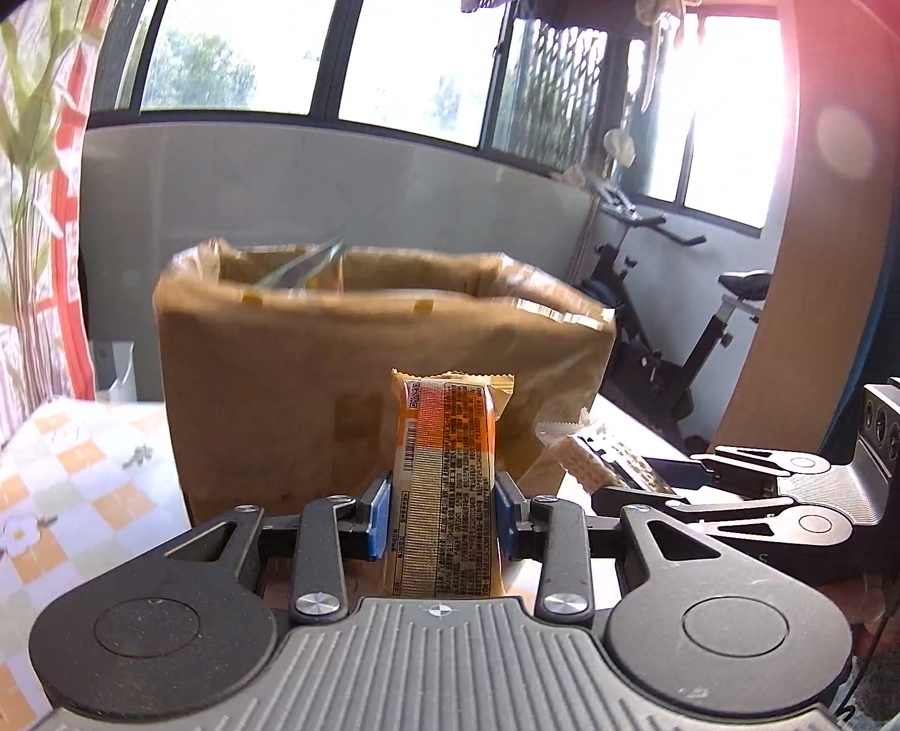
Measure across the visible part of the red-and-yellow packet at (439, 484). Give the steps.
True size ≈ 3.3 cm
Edges: (393, 482), (492, 487)
Size in the image = √((492 - 393)² + (487 - 482)²) = 99 px
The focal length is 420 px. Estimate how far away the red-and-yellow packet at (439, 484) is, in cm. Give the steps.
Depth = focal length · true size / size in the image = 420 · 3.3 / 99 = 14.0 cm
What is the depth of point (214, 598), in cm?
5.6
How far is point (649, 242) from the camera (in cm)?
166.7
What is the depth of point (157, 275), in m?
1.142
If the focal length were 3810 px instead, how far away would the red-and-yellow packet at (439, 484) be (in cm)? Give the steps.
Depth = focal length · true size / size in the image = 3810 · 3.3 / 99 = 127.0 cm
